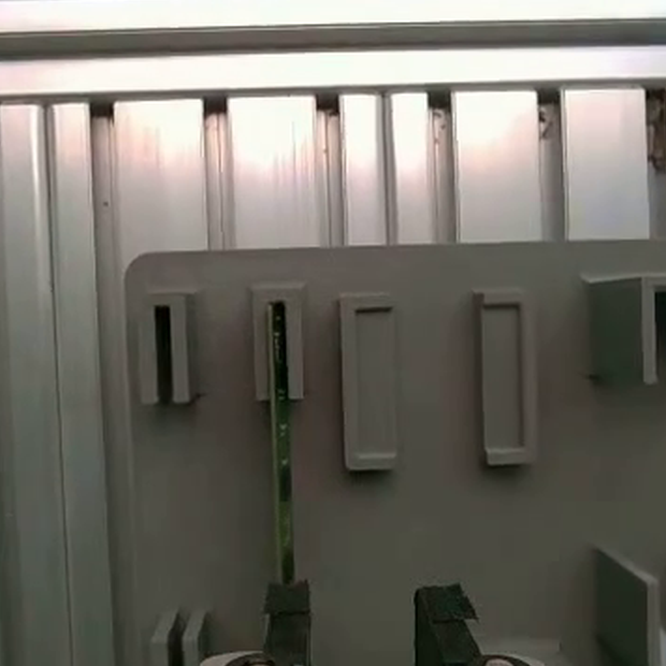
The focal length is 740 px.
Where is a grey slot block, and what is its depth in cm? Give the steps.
Location: (504, 311)
Opposite edges: (504, 290), (510, 465)
Span in pixels = √((510 - 504)² + (465 - 290)²) = 175 px
True span ≈ 5.9 cm
Depth = focal length · true span / span in pixels = 740 · 5.9 / 175 = 24.9 cm
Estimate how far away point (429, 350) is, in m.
0.26
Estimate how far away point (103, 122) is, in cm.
26.4
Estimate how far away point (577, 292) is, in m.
0.26
